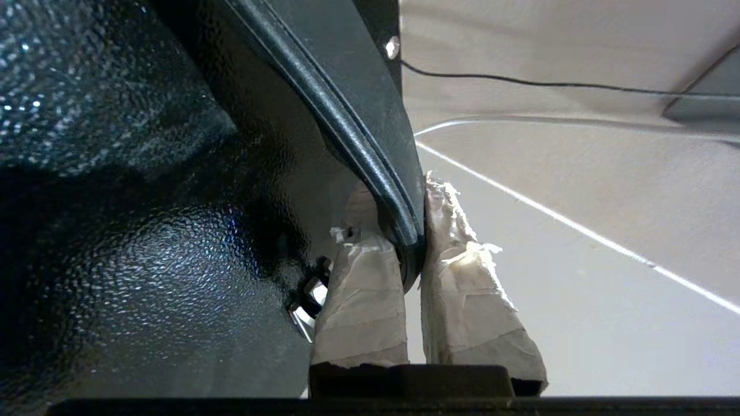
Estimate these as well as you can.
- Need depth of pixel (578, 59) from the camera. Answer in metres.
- Depth: 0.291 metres.
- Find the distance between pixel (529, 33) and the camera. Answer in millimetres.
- Depth: 293 millimetres.
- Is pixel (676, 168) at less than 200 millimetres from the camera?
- No
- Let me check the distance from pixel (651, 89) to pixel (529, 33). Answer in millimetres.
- My estimate is 103 millimetres.
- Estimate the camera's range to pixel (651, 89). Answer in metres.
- Approximately 0.285 metres.
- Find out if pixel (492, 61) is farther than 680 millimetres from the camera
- No
